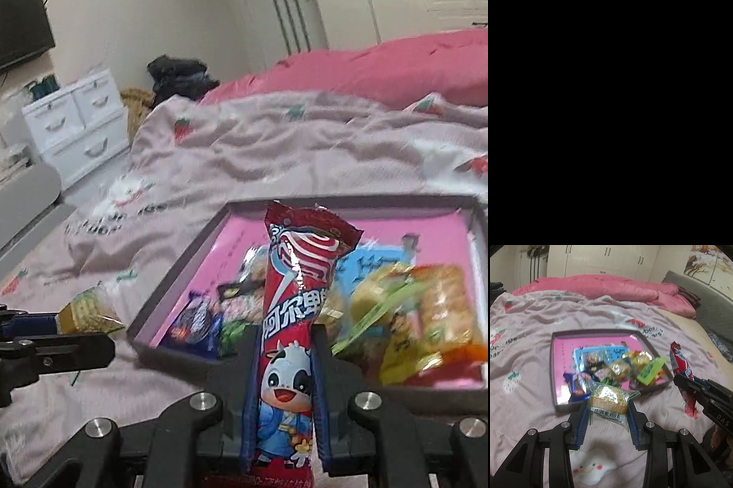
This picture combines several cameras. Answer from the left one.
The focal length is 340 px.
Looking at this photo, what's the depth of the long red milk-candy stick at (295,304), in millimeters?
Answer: Approximately 108 mm.
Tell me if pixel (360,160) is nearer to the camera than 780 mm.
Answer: Yep.
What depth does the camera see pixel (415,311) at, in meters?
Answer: Approximately 0.219 m.
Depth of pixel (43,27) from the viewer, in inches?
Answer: Approximately 49.8 in.
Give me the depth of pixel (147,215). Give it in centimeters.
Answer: Approximately 50.7 cm.
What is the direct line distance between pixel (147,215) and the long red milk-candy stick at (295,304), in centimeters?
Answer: Approximately 43.6 cm.
